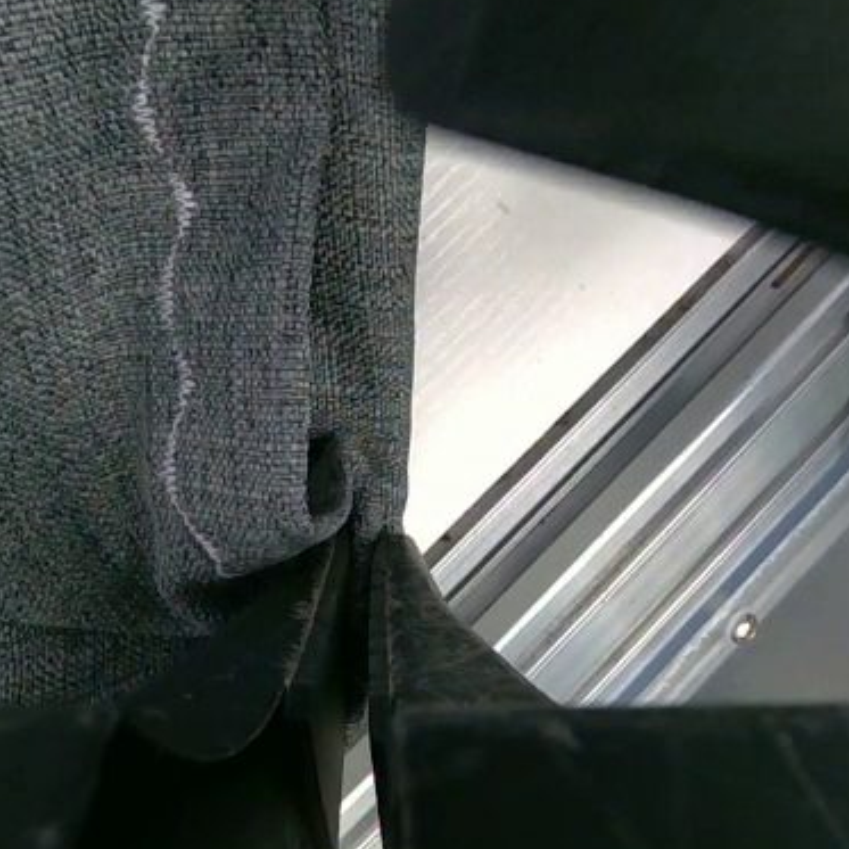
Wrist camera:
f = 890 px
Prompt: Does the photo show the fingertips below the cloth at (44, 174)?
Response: Yes.

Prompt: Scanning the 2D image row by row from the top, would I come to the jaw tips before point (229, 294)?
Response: No.

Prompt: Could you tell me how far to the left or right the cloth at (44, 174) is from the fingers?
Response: Left by 3.6 cm.

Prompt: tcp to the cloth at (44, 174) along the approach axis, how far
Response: 1.0 cm.

